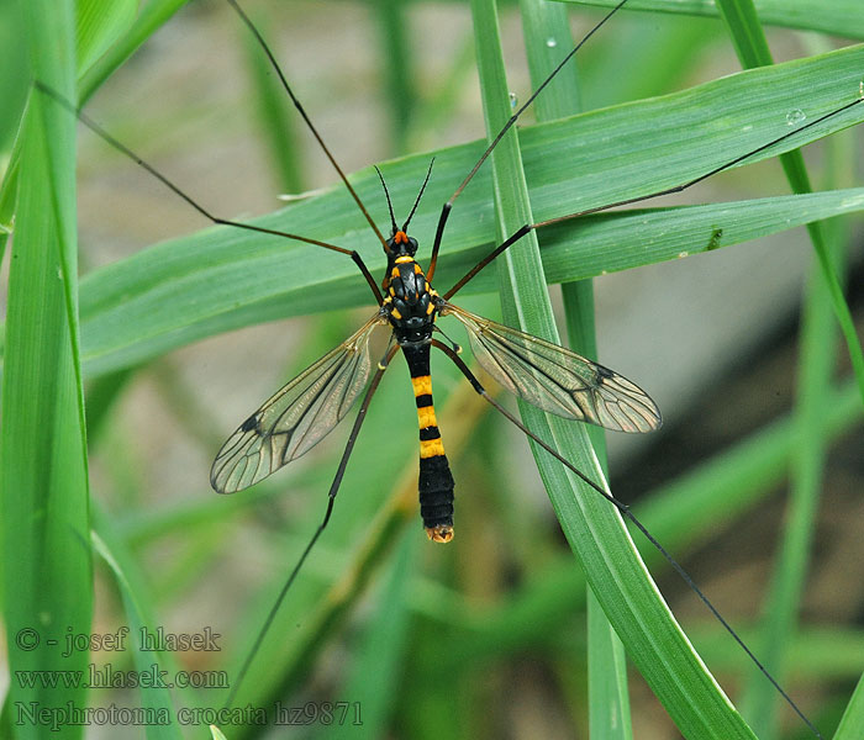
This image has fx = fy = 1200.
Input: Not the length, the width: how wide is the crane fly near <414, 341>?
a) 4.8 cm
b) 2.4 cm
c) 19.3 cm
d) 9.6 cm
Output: b
